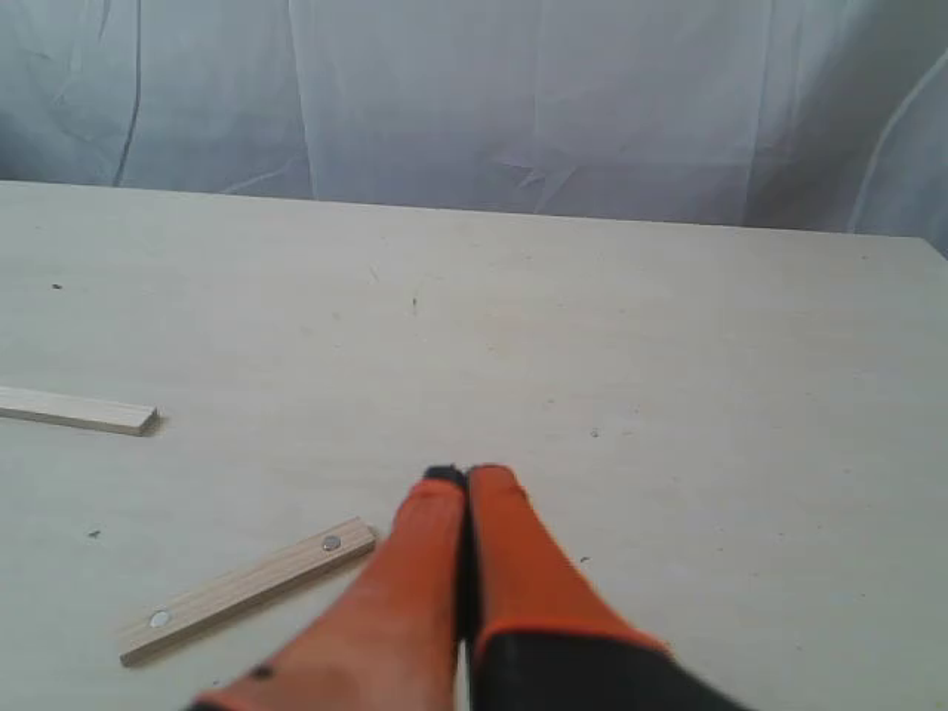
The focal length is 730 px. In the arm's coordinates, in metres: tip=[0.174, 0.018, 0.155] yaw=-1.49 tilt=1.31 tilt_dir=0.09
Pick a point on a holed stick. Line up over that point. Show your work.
Holed stick: at (248, 588)
Going straight down, the gripper lands: below the picture
Offset right in the picture ~ -0.094 m
Offset up in the picture ~ 0.115 m
Picture right, in the arm's axes = (cos(yaw), sin(yaw)) = (cos(-1.49), sin(-1.49)) = (0.081, -0.997)
Picture up, in the arm's axes = (-sin(yaw), cos(yaw)) = (0.997, 0.081)
Move = offset right * picture right + offset up * picture up = -0.094 * (0.081, -0.997) + 0.115 * (0.997, 0.081) = (0.107, 0.103) m
Target = tip + move = (0.174, 0.018) + (0.107, 0.103) = (0.281, 0.121) m
Distance to move = sqrt(0.107**2 + 0.103**2) = 0.149 m
Lined up already (within 0.02 m)? 0.149 >= 0.02, so no
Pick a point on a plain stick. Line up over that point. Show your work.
Plain stick: at (79, 411)
Going straight down, the gripper lands: below the picture
Offset right in the picture ~ -0.214 m
Offset up in the picture ~ 0.225 m
Picture right, in the arm's axes = (cos(yaw), sin(yaw)) = (cos(-1.49), sin(-1.49)) = (0.081, -0.997)
Picture up, in the arm's axes = (-sin(yaw), cos(yaw)) = (0.997, 0.081)
Move = offset right * picture right + offset up * picture up = -0.214 * (0.081, -0.997) + 0.225 * (0.997, 0.081) = (0.207, 0.232) m
Target = tip + move = (0.174, 0.018) + (0.207, 0.232) = (0.381, 0.250) m
Distance to move = sqrt(0.207**2 + 0.232**2) = 0.311 m
Lined up already (within 0.02 m)? 0.311 >= 0.02, so no
